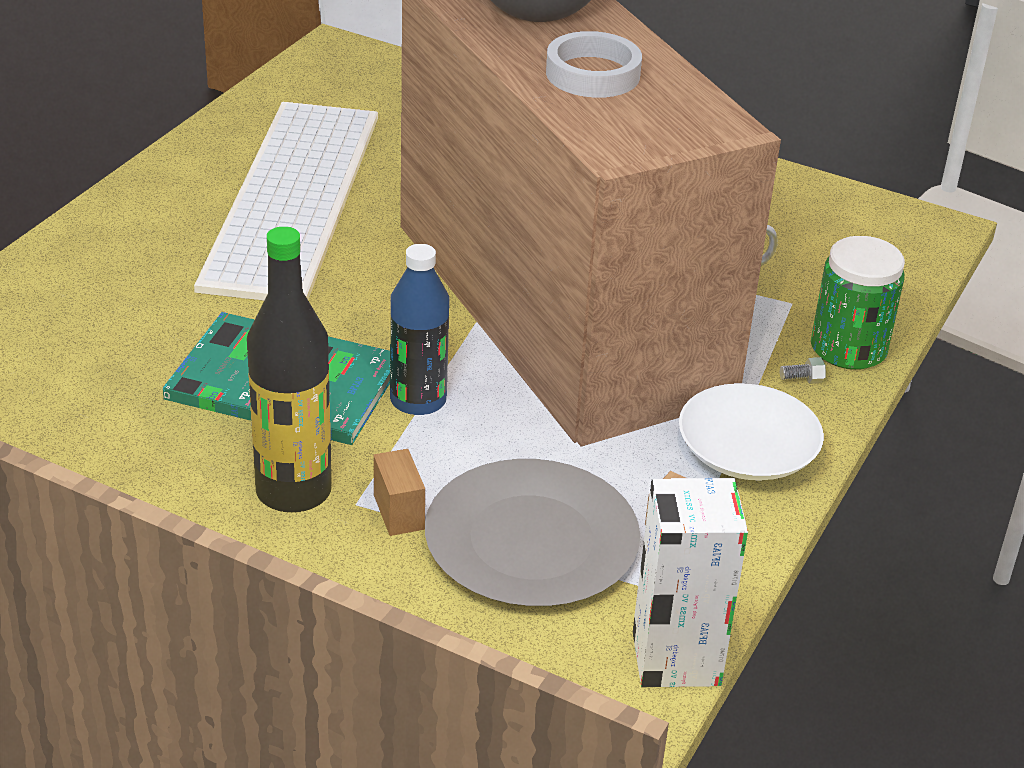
### Between the bowl at <750, 431> and the box at <688, 581>, which is further from where the shot was taken? Tell me briefly.
The bowl, it's more distant.

### Is the distance from the camera to pixel <599, 152> greater than the distance to pixel <578, 698>?
yes

### which is nearer, pixel <776, 630> or the bottle at <289, 387>
Tell me briefly.
The bottle at <289, 387> sits closer.

### What's the depth to pixel <534, 193>? (Unit: m) Tell me briefly.
It's 1.78 m away.

### How far away does pixel <724, 720> sit from the point where this was shot? (Unit: m) Tell me briefly.
2.78 m.

### In the actual world, the bottle at <289, 387> is how far from the box at <688, 581>? (Unit: m) Tell me briefly.
About 0.42 m.

### Can you measure pixel <589, 402> to pixel <578, 698>? (Unit: m) Tell me briefly.
That's roughly 0.48 m.

### Given pixel <589, 402> and pixel <841, 231>, return the one closer to the camera. Tell me briefly.
Pixel <589, 402> is closest.

